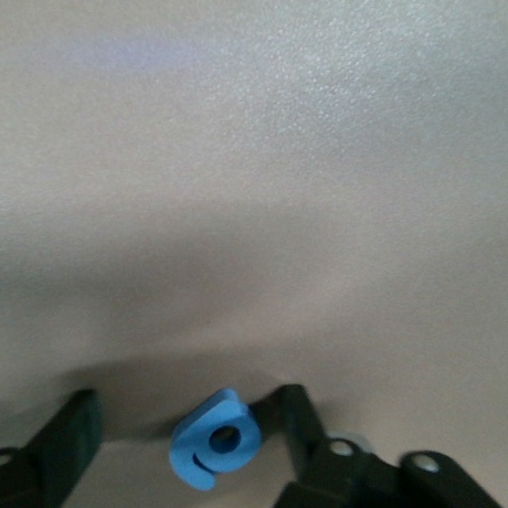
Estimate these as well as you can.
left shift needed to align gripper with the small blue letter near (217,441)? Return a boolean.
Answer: False
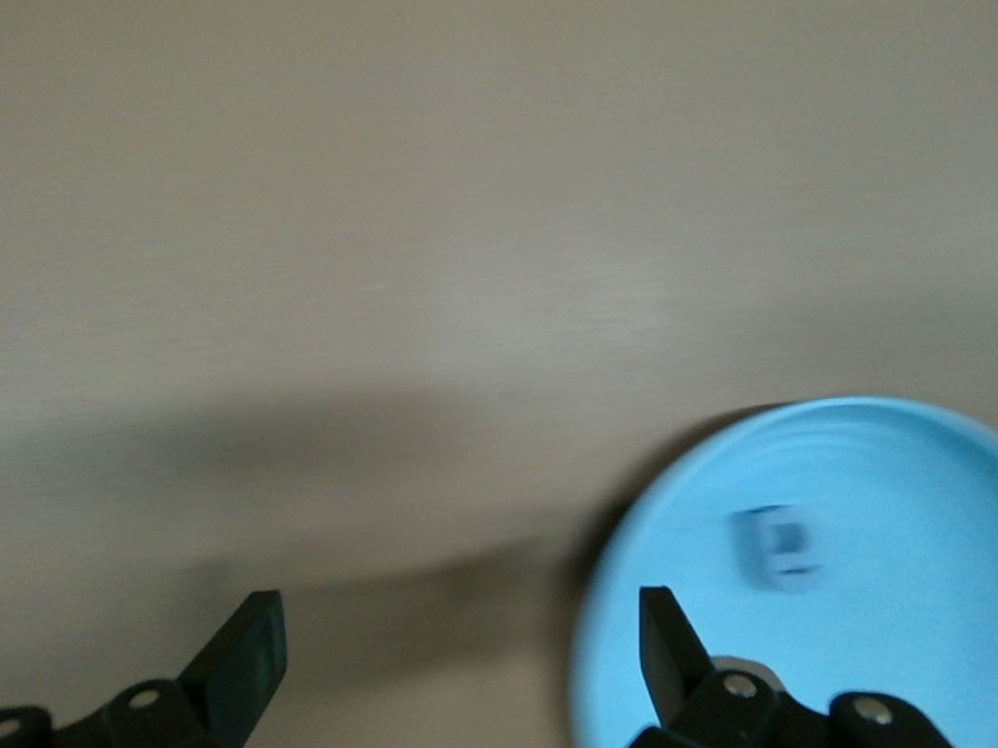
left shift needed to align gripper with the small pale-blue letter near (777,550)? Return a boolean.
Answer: False
